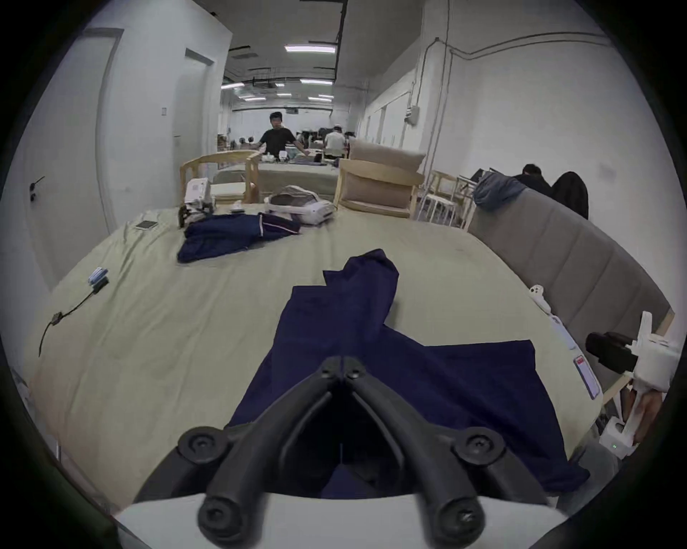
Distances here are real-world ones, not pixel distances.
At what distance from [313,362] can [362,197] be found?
1133 mm

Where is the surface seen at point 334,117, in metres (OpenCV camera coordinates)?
(-0.334, -5.598, 5.793)

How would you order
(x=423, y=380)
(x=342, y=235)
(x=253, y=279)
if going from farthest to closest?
1. (x=342, y=235)
2. (x=253, y=279)
3. (x=423, y=380)

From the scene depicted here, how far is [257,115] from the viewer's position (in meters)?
5.128

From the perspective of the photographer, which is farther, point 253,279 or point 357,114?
point 357,114

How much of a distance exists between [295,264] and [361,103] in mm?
7921

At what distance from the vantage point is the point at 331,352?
0.953 feet

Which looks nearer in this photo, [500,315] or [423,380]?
[423,380]

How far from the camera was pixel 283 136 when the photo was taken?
264.0 cm

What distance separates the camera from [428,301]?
1.554ft

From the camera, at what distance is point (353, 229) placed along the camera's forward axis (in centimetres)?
77.4

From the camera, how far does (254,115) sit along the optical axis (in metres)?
5.103

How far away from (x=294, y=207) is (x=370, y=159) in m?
0.566

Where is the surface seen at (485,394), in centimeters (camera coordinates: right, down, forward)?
(25.0, 21.1, 26.0)

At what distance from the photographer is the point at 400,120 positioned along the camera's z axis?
370.9cm

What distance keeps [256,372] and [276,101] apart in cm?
800.7

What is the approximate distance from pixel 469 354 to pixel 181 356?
53.0 centimetres

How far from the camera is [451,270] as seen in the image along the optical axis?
0.626m

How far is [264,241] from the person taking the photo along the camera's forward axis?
1.975 ft

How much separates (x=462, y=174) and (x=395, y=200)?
2.603 metres

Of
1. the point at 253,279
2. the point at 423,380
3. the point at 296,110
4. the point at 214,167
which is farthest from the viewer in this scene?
the point at 296,110

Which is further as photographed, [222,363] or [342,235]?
[342,235]

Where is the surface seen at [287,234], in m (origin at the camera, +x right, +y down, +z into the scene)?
(-0.188, -0.136, 0.656)
